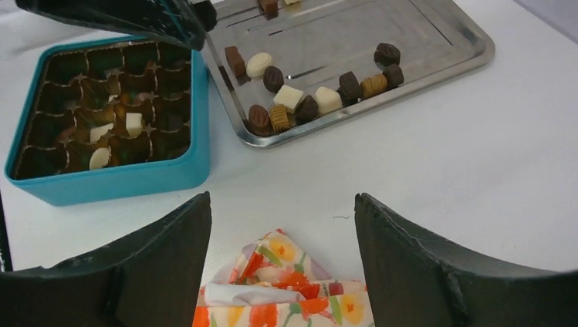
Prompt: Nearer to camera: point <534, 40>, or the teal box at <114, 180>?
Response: The teal box at <114, 180>

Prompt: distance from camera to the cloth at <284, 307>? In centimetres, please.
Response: 26.4 cm

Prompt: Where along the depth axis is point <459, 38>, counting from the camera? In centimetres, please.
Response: 44.3 cm

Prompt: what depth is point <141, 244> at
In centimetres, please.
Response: 8.7 cm

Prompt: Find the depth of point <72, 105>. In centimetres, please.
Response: 38.2 cm

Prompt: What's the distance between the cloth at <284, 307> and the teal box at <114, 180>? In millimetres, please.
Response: 198 mm

